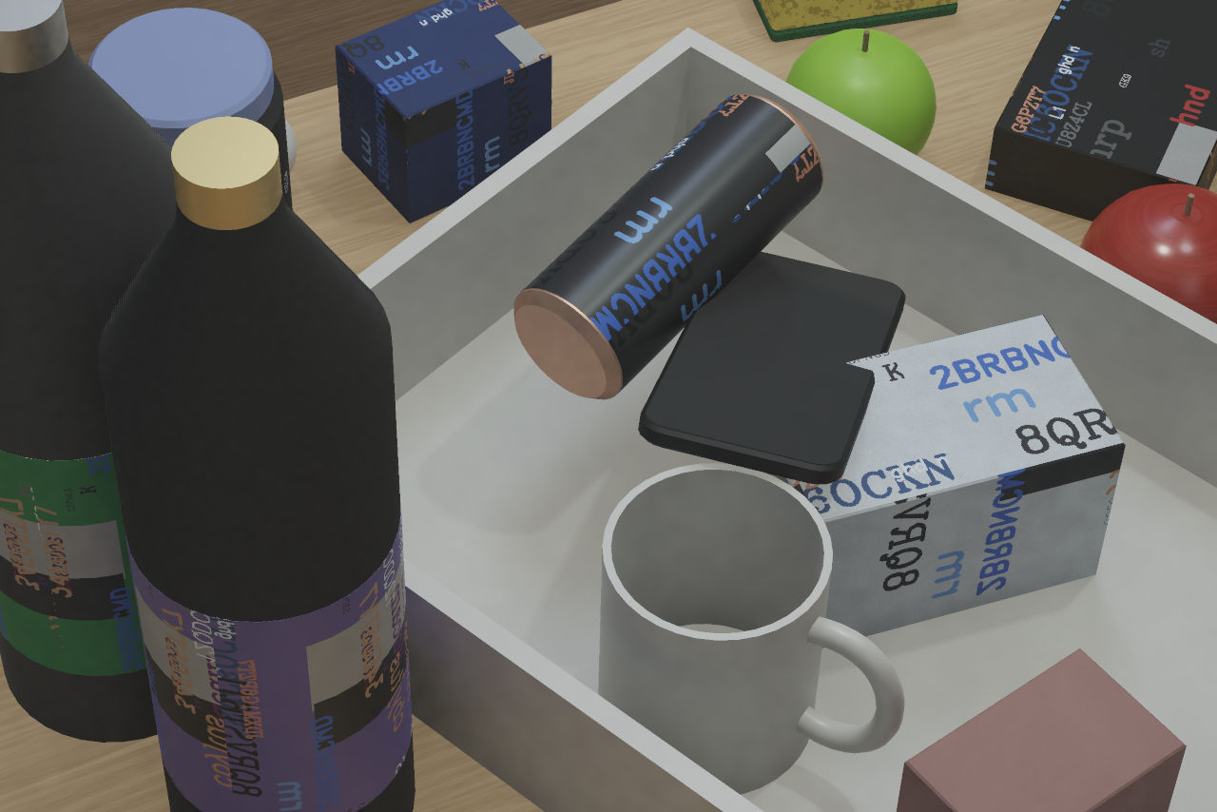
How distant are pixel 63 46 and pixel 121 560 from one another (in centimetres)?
19.9

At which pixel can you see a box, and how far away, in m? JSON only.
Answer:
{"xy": [441, 101], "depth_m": 1.193}

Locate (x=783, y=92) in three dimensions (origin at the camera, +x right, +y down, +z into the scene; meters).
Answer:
(0.073, -0.130, 1.180)

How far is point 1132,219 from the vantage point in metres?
1.142

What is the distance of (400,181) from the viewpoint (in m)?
1.218

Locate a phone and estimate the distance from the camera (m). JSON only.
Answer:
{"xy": [776, 370], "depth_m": 1.058}

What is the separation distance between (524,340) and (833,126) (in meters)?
0.171

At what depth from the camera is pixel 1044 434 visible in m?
1.047

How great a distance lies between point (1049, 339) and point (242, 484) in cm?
36.9

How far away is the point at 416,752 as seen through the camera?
3.418 ft

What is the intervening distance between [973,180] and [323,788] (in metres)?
0.456

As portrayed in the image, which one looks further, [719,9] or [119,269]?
[719,9]

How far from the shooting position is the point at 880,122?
1212 millimetres

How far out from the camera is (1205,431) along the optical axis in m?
1.119

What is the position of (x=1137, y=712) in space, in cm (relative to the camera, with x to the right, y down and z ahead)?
(17.9, 10.4, 96.7)

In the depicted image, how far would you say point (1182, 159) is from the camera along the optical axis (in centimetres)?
121.3

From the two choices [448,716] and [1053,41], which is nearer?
[448,716]

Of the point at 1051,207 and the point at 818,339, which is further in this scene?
the point at 1051,207

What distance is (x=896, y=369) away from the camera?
1068 millimetres
